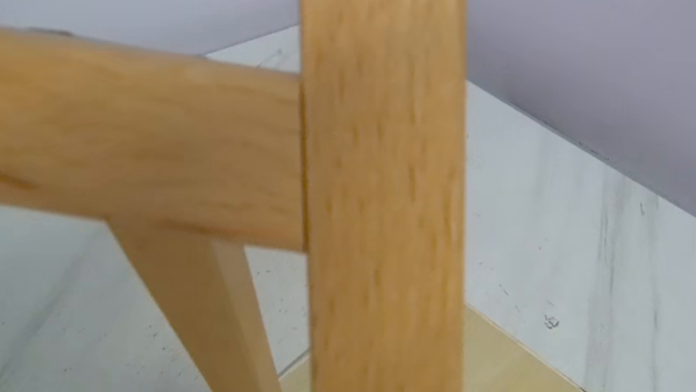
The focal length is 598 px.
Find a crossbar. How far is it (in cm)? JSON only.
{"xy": [38, 135], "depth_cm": 6.8}
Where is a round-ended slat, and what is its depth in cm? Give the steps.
Position in the image: (385, 117)
Edge pixels: (303, 209), (464, 205)
Apparent size = √((464 - 303)² + (209 - 205)²) = 161 px
Physical size ≈ 1.8 cm
Distance from the camera = focal length × physical size / apparent size = 598 × 1.8 / 161 = 6.7 cm
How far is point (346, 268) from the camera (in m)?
0.07
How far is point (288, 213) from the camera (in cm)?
6.8
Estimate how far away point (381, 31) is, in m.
0.07
